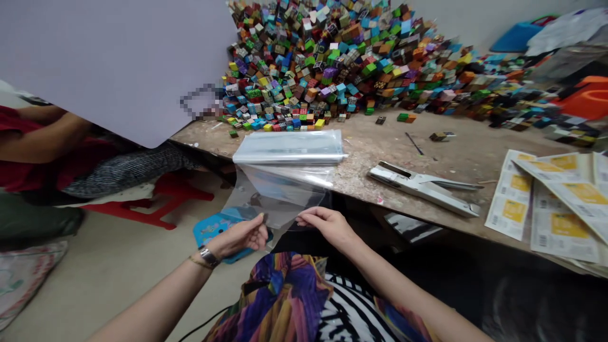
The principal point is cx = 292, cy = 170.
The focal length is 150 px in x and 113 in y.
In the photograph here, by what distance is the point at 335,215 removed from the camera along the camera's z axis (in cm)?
28.3

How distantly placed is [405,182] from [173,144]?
0.850m

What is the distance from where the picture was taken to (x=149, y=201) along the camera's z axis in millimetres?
1250

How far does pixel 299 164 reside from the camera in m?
0.369

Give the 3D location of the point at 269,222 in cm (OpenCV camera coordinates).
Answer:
(-5.3, 15.8, 34.0)

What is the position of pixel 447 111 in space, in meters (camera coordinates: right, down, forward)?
(0.463, -0.231, 0.446)

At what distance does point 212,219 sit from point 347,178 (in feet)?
2.440

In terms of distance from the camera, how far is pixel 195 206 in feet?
3.726

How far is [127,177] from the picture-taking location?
2.065 ft

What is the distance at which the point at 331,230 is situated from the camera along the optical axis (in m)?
0.260

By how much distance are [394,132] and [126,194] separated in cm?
114.9

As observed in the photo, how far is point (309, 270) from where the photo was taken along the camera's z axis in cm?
22.5

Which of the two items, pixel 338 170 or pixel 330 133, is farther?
pixel 330 133

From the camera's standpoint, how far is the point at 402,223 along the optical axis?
76.8cm

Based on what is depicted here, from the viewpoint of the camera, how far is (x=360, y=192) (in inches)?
12.20

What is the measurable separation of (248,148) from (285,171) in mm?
135

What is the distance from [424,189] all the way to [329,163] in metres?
0.187

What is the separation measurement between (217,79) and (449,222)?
3.183 ft

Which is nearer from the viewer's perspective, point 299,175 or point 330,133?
point 299,175

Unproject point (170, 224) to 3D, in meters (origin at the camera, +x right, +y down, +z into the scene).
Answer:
(-0.857, 0.502, 1.045)
